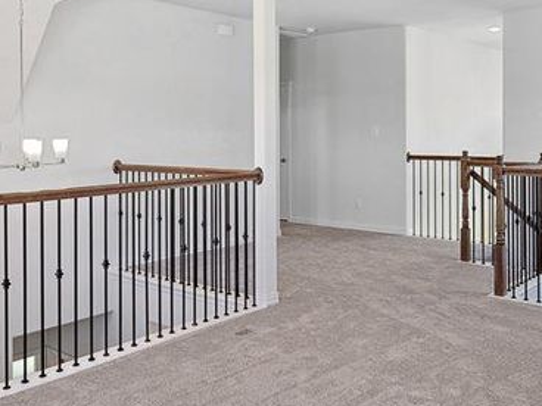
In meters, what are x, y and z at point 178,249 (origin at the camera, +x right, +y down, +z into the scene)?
(-0.92, 0.44, 6.72)

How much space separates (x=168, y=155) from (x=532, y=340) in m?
4.14

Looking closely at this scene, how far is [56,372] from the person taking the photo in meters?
3.65

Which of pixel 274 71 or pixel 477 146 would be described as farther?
pixel 477 146

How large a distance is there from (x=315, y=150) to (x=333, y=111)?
62 centimetres

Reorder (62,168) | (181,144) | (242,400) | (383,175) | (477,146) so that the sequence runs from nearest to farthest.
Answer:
(242,400)
(62,168)
(181,144)
(383,175)
(477,146)

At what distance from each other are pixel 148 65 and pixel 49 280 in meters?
2.27

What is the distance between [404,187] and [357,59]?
1.82m

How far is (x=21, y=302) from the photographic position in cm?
578

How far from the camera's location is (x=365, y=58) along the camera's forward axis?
27.5 ft

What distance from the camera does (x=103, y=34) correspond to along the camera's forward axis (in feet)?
20.1

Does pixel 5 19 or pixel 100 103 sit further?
pixel 100 103

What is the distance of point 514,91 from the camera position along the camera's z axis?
282 inches

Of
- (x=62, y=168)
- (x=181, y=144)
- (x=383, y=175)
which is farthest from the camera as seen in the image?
(x=383, y=175)

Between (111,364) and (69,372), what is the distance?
23 cm

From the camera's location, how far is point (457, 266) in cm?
621

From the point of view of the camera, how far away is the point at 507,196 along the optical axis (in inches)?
237

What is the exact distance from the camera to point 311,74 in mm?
9028

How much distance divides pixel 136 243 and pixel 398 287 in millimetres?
2205

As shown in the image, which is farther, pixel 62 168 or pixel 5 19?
pixel 62 168

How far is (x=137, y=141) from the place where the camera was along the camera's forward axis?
6.55m

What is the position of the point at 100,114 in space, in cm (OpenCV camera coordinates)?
(-160, -86, 617)

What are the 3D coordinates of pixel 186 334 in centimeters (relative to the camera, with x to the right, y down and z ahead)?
(-53, 82, 429)
